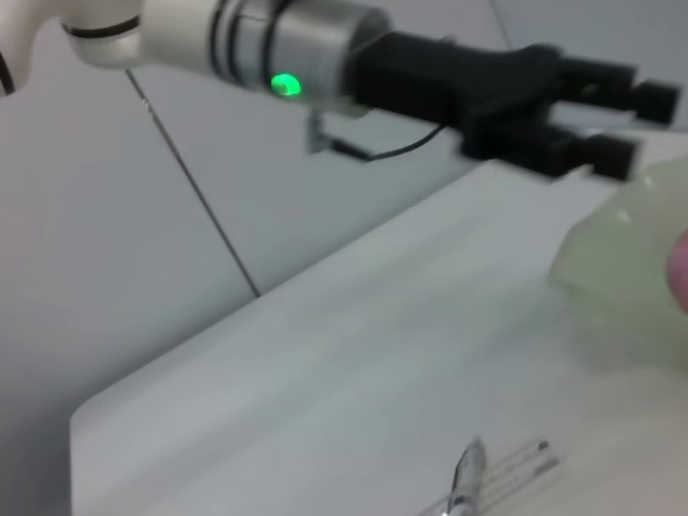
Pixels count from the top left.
Tell me whether the surface at (157, 386) is closer to the camera than the surface at (562, 436). Reply YES or NO. NO
Tell me whether the surface at (253, 327) is closer to the camera than the surface at (214, 438). Reply YES or NO. NO
Tell me whether the surface at (369, 357) is closer to the camera than the surface at (477, 70). Reply YES or NO. NO
Say the depth of the surface at (491, 183). Report lengths in centimeters. Digits only. 87.5
